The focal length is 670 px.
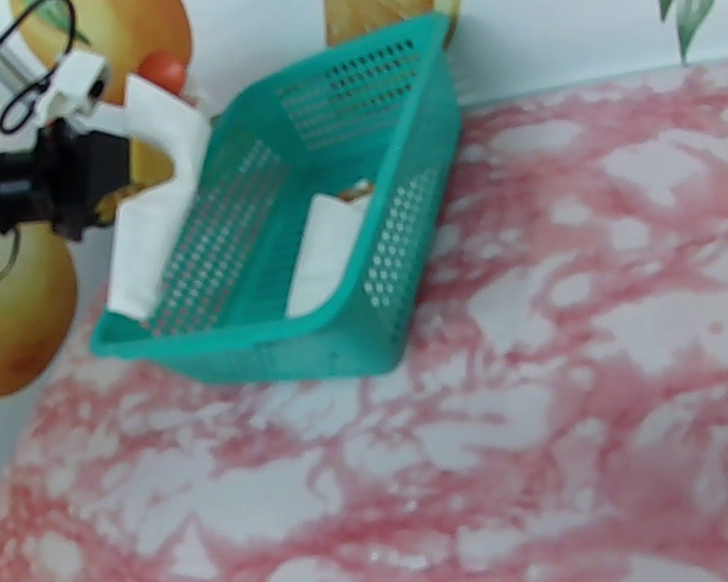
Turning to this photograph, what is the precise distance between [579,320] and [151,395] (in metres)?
0.396

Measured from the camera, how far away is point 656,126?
18.21 inches

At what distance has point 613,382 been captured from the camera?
13.84 inches

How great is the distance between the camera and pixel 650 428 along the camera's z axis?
0.321m

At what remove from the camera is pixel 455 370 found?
0.421 m

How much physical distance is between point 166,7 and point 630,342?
1.915 ft

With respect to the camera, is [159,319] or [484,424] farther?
[159,319]

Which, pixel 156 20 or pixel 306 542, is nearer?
pixel 306 542

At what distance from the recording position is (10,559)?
21.74 inches

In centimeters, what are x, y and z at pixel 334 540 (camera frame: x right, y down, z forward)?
(-1.7, 15.2, 38.3)

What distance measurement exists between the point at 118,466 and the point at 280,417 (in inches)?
7.32

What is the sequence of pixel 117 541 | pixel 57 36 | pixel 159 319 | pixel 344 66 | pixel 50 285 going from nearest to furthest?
pixel 117 541 → pixel 159 319 → pixel 344 66 → pixel 57 36 → pixel 50 285

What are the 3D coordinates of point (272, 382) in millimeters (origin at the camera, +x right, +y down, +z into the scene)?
(-72, 72, 511)

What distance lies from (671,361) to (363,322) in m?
0.184

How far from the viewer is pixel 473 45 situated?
589mm

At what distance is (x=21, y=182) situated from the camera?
41.9 centimetres

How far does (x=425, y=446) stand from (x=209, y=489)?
7.09 inches

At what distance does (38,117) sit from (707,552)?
1.662 feet

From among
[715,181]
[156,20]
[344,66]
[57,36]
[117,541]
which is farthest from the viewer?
[57,36]

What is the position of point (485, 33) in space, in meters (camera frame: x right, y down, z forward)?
(0.116, -0.242, 0.574)

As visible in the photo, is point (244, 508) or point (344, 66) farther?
point (344, 66)

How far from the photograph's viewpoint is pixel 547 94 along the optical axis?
0.563m

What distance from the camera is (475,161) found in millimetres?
555
